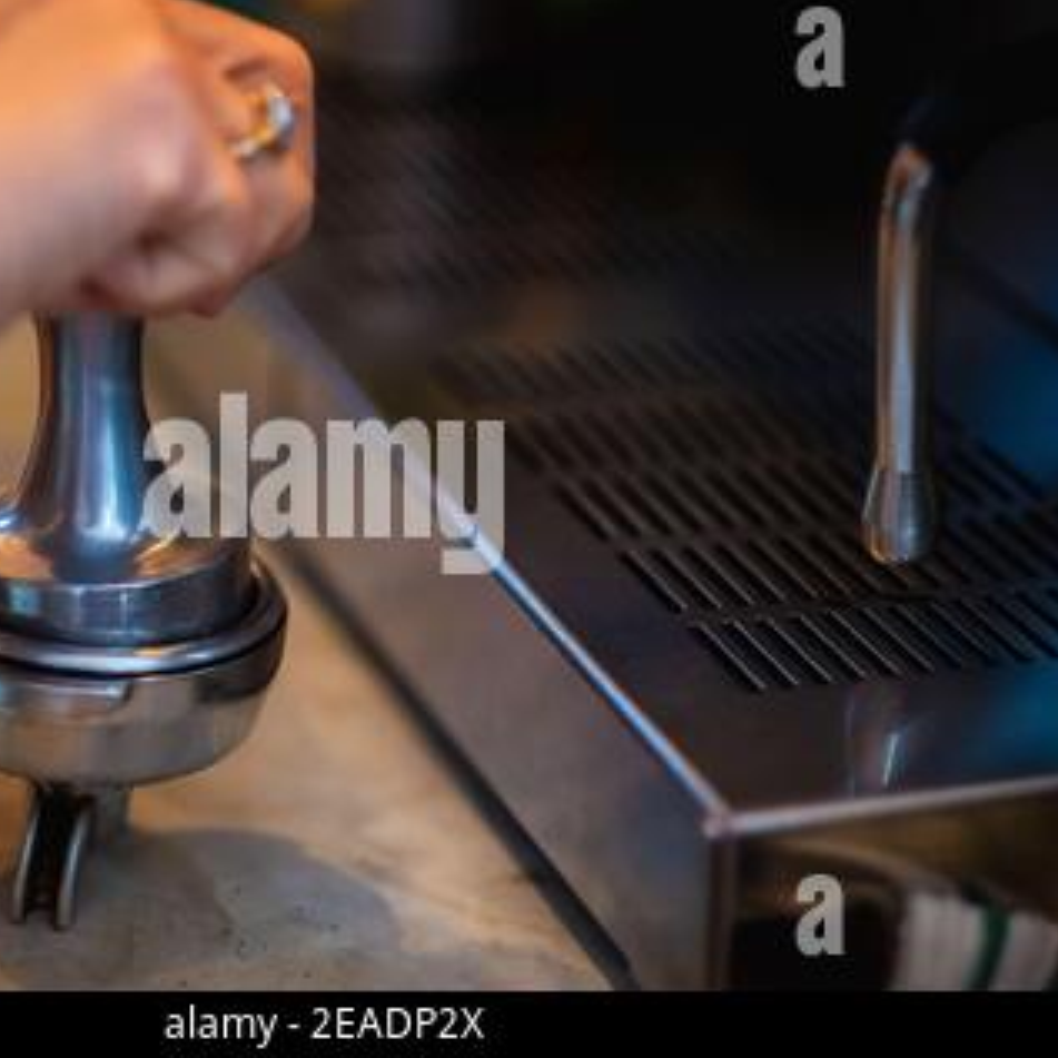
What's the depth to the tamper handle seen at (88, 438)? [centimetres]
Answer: 63.9 cm
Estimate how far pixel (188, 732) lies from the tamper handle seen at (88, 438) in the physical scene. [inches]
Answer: 2.3 in
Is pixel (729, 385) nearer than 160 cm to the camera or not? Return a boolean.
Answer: True
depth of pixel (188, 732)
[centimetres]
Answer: 64.4 cm
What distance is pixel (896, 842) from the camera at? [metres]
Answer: 0.632 m
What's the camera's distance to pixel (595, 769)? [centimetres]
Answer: 67.0 cm
